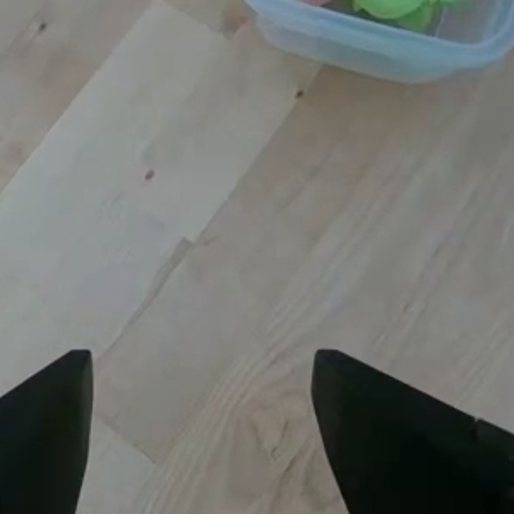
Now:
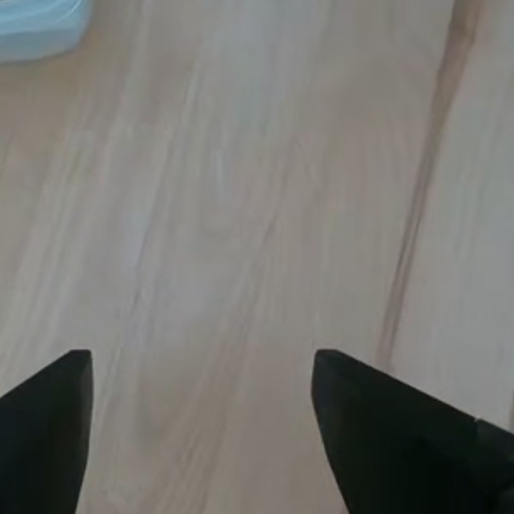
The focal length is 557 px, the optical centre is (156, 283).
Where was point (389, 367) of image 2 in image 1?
out of view
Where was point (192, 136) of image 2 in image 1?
[494, 194]
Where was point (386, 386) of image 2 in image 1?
on the gripper
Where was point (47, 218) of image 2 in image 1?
[351, 213]
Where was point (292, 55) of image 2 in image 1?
out of view
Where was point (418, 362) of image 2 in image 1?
out of view
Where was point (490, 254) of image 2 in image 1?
out of view
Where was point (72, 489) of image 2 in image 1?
on the gripper
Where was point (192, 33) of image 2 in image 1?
out of view
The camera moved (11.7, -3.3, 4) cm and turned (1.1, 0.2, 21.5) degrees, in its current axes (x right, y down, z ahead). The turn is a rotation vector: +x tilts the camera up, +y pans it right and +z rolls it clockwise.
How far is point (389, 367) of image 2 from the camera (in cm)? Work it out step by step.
In image 1: out of view, so can't triangulate
Estimated depth ≈ 19.7 cm
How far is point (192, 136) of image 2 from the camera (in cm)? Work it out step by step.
In image 1: (494, 194)
Lens distortion: small
Corrected for the turn = (494, 194) rotated by (-1.1, -0.2, -21.5) degrees = (436, 89)
Parallax in x = 436 - 192 = 244 px
Pixels from centre = 436 - 156 = 280 px
Depth = (focal length × move right - pixels from centre × move ahead) / parallax = (557 × 11.7 - 280 × 4) / 244 = (6516.9 - 1120) / 244 = 5396.9 / 244 = 22.1 cm
